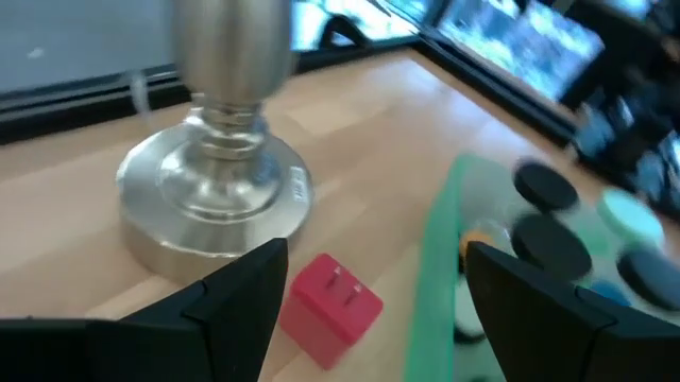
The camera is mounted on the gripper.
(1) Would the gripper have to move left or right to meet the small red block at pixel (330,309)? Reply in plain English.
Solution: To bring the tool in line with the small red block at pixel (330,309), nudge it left.
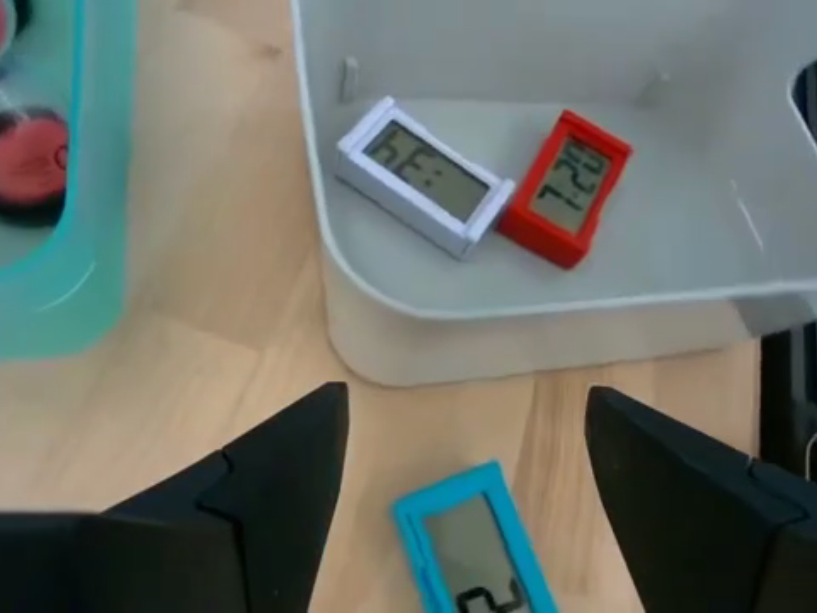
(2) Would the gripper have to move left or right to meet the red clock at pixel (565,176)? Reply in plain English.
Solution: To bring the tool in line with the red clock at pixel (565,176), nudge it right.
